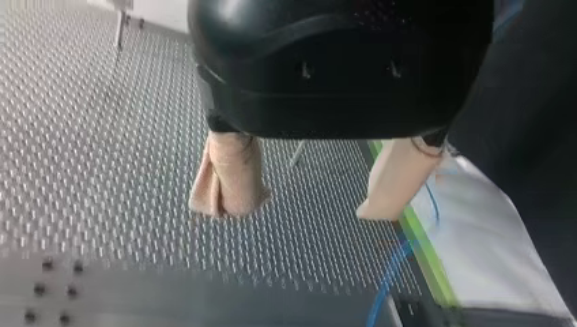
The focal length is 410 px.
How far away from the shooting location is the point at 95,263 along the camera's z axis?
1.536 ft

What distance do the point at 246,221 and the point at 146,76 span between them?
0.371 metres

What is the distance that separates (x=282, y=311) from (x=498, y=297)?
415mm

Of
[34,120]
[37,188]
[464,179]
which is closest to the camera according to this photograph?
[37,188]

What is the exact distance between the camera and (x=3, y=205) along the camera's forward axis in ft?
1.565

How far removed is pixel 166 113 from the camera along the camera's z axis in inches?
28.46

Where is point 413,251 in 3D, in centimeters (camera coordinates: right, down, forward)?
(20.5, 12.8, 70.9)

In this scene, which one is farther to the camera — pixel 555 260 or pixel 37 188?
pixel 555 260

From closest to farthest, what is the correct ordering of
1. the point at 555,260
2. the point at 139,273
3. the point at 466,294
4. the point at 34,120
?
the point at 139,273 < the point at 34,120 < the point at 466,294 < the point at 555,260

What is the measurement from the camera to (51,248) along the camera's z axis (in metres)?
0.461

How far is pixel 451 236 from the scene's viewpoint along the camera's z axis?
2.591ft

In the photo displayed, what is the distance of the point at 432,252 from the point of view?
728 millimetres

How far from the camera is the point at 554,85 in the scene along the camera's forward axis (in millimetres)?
882

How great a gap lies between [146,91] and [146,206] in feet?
0.914

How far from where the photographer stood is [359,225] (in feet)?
2.305

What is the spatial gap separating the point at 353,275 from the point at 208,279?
21.8 centimetres

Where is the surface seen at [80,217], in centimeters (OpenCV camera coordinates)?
(-25.8, 5.0, 50.5)

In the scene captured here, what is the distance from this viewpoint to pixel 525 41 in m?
0.927

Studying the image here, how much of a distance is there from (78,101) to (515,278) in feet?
2.696

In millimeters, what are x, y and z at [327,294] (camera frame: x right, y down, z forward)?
(46, 162, 565)

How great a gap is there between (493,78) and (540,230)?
0.378 m

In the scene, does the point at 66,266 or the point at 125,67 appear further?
the point at 125,67

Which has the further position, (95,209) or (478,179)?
(478,179)
